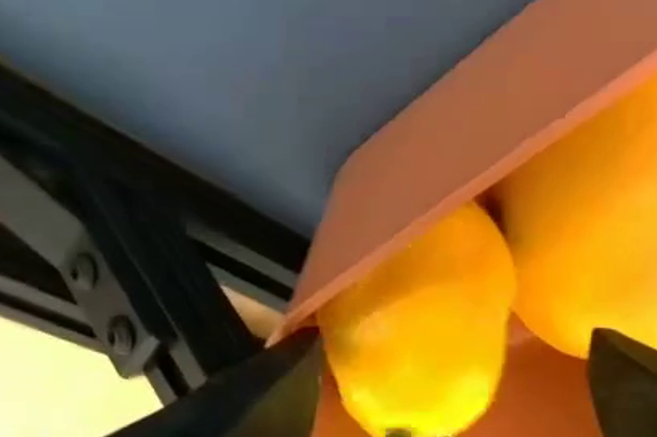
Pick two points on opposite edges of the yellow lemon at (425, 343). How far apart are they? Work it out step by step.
Real size ≈ 4.9 cm
Opposite edges: (342, 405), (514, 279)
Apparent size = √((514 - 342)² + (405 - 279)²) = 213 px
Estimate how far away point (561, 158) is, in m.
0.12
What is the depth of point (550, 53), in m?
0.10
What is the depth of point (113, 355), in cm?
13.3
